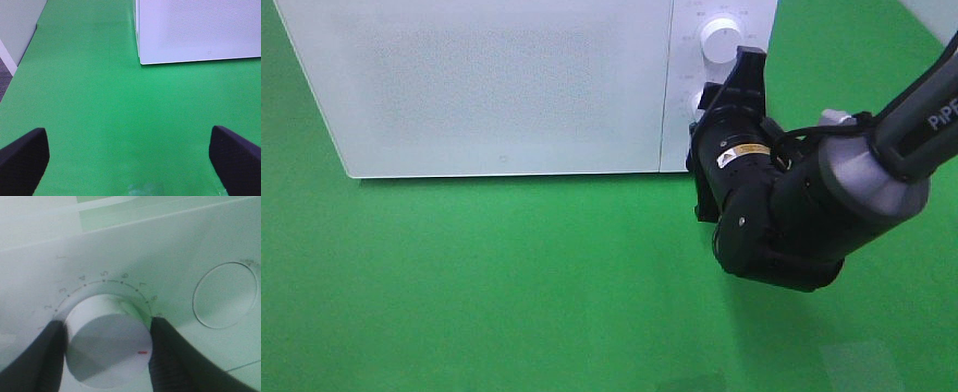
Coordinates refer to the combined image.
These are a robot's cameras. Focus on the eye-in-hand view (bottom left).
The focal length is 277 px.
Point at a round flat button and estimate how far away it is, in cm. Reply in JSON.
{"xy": [224, 295], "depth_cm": 13.1}
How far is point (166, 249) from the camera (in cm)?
11.7
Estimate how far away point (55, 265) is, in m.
0.108
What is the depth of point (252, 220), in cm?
12.3
